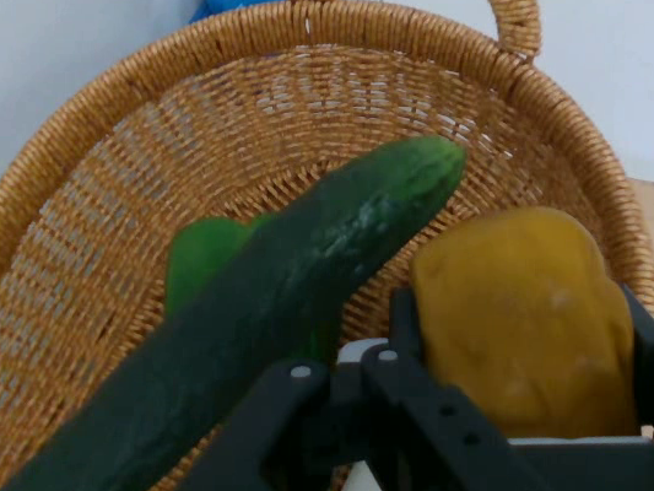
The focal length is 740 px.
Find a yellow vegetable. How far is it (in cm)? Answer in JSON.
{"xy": [518, 314], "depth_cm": 15.4}
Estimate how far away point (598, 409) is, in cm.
14.6
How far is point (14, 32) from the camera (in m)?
0.37
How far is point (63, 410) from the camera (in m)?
0.33
